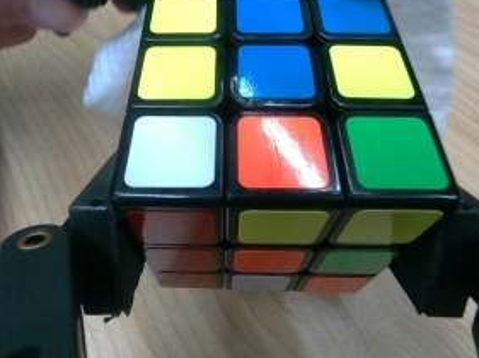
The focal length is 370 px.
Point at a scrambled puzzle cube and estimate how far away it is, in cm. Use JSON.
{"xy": [285, 183], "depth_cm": 5.3}
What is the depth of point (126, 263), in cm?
6.8
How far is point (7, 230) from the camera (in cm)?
15.8
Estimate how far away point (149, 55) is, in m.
0.068
